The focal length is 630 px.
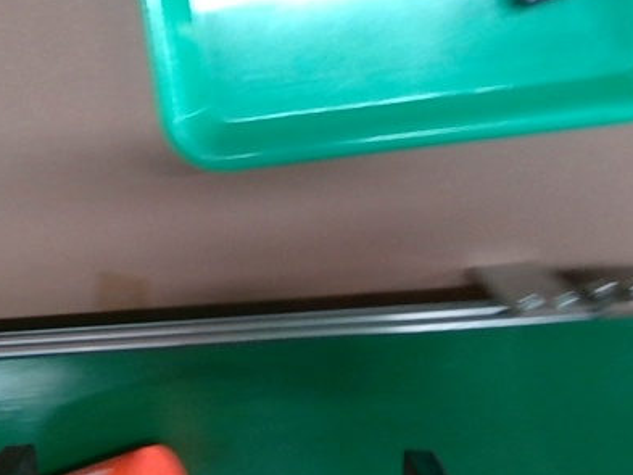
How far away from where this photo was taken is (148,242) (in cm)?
33.0

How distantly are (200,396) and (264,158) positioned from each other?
11.5 centimetres

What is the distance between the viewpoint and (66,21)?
0.985ft

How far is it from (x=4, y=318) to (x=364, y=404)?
210 millimetres

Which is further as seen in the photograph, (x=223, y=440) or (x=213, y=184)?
(x=213, y=184)

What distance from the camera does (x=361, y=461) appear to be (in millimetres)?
288

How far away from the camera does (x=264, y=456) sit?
0.29 metres

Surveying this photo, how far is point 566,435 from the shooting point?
288mm

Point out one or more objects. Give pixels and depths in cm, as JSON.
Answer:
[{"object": "green tray", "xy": [424, 92], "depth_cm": 31.3}]

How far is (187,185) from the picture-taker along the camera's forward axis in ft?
1.06

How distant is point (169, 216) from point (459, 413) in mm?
173

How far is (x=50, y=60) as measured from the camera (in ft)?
1.00

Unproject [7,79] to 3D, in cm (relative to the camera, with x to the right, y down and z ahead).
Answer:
(-15.9, -8.1, 30.7)

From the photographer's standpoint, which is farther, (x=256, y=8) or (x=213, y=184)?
(x=213, y=184)

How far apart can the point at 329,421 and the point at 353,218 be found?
0.343 ft

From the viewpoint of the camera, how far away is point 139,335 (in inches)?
11.10

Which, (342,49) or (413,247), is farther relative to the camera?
(413,247)

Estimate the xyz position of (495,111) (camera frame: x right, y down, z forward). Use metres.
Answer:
(0.084, -0.060, 0.302)
